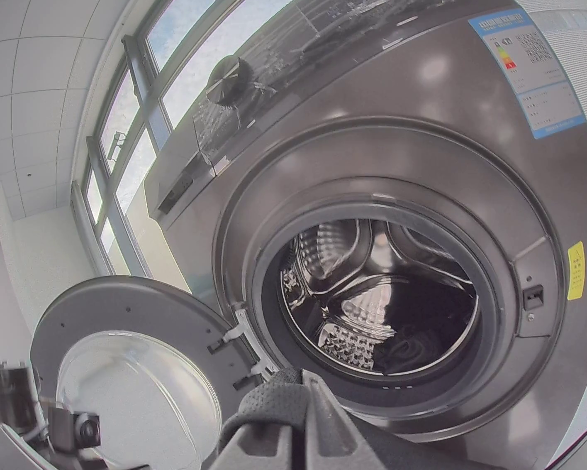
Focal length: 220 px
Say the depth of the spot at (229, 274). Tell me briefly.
In this image, the depth of the spot at (229, 274) is roughly 32.2 centimetres.
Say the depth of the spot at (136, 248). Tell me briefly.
In this image, the depth of the spot at (136, 248) is roughly 219.5 centimetres.
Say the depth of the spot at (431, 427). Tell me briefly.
In this image, the depth of the spot at (431, 427) is roughly 20.8 centimetres.
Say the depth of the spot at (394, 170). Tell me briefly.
In this image, the depth of the spot at (394, 170) is roughly 17.5 centimetres.
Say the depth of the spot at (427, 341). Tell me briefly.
In this image, the depth of the spot at (427, 341) is roughly 30.1 centimetres.
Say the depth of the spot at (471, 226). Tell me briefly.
In this image, the depth of the spot at (471, 226) is roughly 15.1 centimetres.
